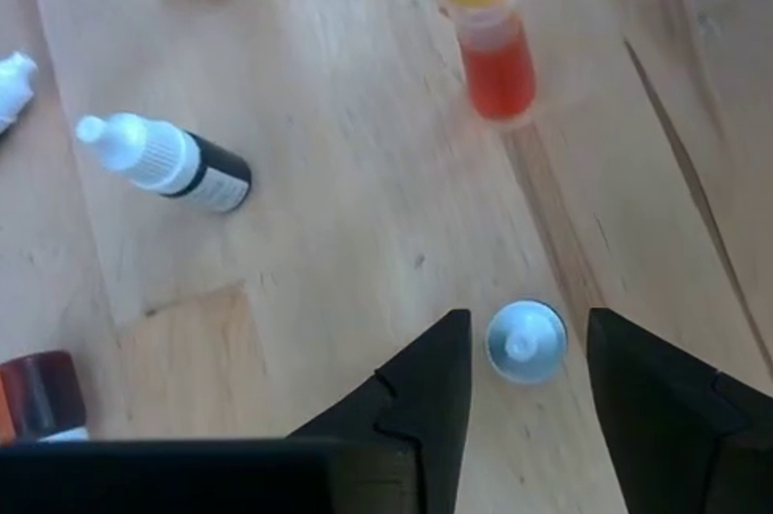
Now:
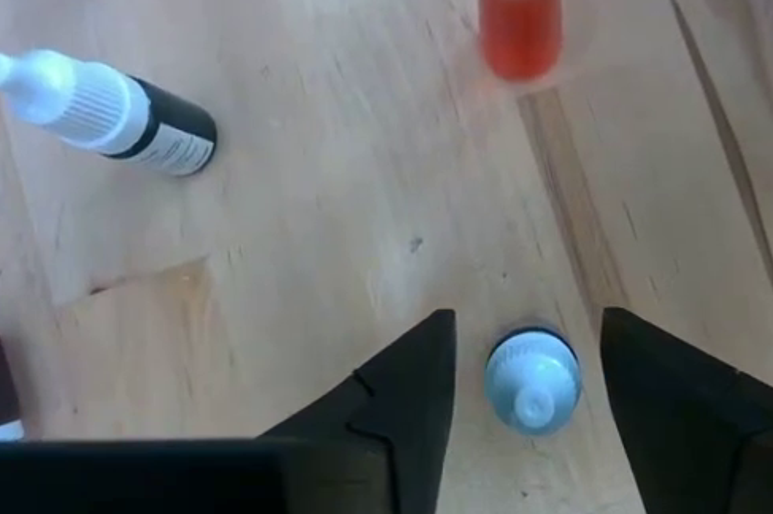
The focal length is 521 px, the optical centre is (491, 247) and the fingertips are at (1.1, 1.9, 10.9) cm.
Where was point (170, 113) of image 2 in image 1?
[215, 159]
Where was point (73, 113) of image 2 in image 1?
[144, 160]
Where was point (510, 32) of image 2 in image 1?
[490, 81]
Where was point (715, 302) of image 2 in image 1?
[680, 297]
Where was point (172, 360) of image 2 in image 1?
[213, 371]
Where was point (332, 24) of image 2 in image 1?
[344, 81]
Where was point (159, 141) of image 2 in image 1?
[206, 182]
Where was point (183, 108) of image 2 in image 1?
[224, 155]
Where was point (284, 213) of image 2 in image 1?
[308, 239]
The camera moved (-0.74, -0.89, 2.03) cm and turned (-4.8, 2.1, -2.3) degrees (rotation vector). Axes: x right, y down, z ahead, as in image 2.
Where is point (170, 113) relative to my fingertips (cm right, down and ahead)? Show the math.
In image 1: (215, 159)
Lens distortion: small
With the camera's turn undone = (215, 159) rotated by (4.8, -2.1, 2.3) degrees = (189, 99)
Parallax in x = 189 - 170 = 19 px
Pixels from centre = 189 - 491 = -302 px
Depth = (focal length * move right - pixels from centre * move ahead) / parallax = (521 * (-0.74) - (-302) * 2.03) / 19 = (-385.54 - (-613.06)) / 19 = 227.52 / 19 = 12.0 cm
Right of the camera = (x - centre x) * depth / focal length = (170 - 491) * 12.0 / 521 = -7.4 cm
Down from the camera = (y - centre y) * depth / focal length = (113 - 247) * 12.0 / 521 = -3.1 cm
From the fingertips = (right, down, depth) - fingertips = (-7.4, -3.1, 12.0) - (1.1, 1.9, 10.9) = (-8.5, -5.0, 1.1) cm
Would the fingertips close on that exact spot? no
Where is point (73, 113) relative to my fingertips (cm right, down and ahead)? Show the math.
In image 1: (144, 160)
Lens distortion: small
With the camera's turn undone = (144, 160) rotated by (4.8, -2.1, 2.3) degrees = (114, 96)
Parallax in x = 114 - 73 = 41 px
Pixels from centre = 114 - 491 = -377 px
Depth = (focal length * move right - pixels from centre * move ahead) / parallax = (521 * (-0.74) - (-377) * 2.03) / 41 = (-385.54 - (-765.31)) / 41 = 379.77 / 41 = 9.3 cm
Right of the camera = (x - centre x) * depth / focal length = (73 - 491) * 9.3 / 521 = -7.5 cm
Down from the camera = (y - centre y) * depth / focal length = (113 - 247) * 9.3 / 521 = -2.4 cm
From the fingertips = (right, down, depth) - fingertips = (-7.5, -2.4, 9.3) - (1.1, 1.9, 10.9) = (-8.6, -4.3, -1.6) cm
Would the fingertips close on that exact spot? no
